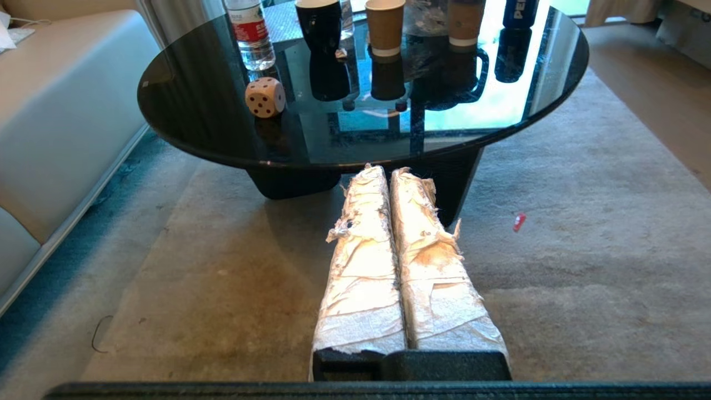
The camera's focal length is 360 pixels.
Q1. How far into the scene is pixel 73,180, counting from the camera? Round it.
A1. The camera is 35 in from pixel 73,180.

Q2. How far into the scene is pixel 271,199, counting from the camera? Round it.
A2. The camera is 43 in from pixel 271,199.

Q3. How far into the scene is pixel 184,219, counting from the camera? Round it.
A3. The camera is 43 in from pixel 184,219.

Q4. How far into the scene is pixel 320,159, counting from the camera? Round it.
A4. The camera is 20 in from pixel 320,159.

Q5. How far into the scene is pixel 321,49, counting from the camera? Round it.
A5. The camera is 30 in from pixel 321,49.

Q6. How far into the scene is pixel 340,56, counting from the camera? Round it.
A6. The camera is 30 in from pixel 340,56.

